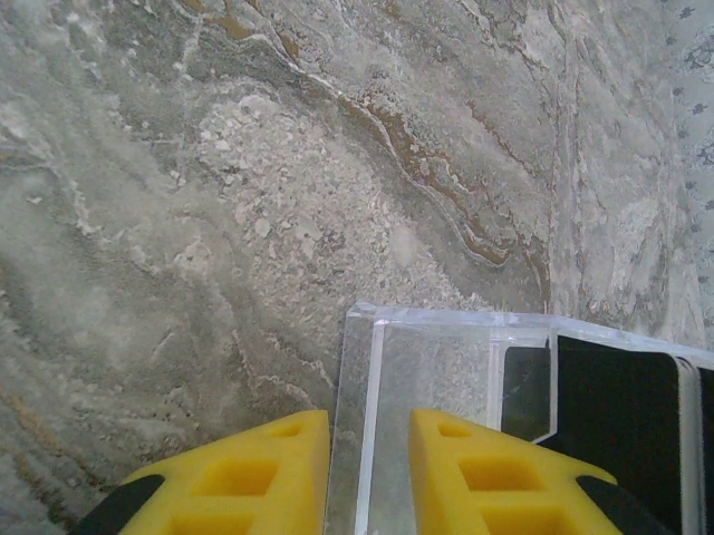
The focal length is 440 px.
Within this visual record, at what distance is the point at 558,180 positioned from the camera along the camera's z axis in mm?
219

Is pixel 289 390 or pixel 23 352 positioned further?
pixel 289 390

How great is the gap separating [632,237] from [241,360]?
11.98 inches

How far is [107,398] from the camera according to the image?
0.073m

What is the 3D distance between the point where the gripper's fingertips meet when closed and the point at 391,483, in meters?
0.034

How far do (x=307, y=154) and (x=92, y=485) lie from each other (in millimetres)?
80

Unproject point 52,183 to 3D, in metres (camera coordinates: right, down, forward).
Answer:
(-0.050, -0.014, 0.070)

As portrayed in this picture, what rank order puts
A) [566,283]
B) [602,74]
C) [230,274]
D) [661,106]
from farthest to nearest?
[661,106] > [602,74] > [566,283] > [230,274]

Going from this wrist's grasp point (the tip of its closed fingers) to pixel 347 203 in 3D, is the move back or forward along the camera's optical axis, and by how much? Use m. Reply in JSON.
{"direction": "forward", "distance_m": 0.023}

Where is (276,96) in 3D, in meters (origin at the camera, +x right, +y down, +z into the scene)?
(-0.020, -0.040, 0.103)

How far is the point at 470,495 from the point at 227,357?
5.3 centimetres

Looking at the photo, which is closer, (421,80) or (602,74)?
(421,80)

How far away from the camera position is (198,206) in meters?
0.087

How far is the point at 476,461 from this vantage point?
0.069 m

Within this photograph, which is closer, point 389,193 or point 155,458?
point 155,458

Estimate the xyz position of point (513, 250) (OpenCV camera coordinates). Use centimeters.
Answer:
(6.2, -0.7, 17.9)

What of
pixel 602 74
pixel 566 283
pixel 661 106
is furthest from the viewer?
pixel 661 106

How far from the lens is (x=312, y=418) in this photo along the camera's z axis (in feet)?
0.271

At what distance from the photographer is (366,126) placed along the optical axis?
124 mm

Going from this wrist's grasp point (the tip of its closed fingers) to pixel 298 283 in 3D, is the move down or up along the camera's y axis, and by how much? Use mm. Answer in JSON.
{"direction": "up", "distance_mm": 31}

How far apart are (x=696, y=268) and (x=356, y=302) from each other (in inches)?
20.32

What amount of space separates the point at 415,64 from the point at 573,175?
13.5 cm

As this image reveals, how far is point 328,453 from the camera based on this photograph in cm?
8.9

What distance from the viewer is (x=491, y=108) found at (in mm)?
177

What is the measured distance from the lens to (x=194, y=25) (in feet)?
0.295

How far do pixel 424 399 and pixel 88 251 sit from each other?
0.299ft

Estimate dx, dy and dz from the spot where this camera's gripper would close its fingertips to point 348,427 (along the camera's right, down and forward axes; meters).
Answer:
(-0.005, 0.005, 0.016)
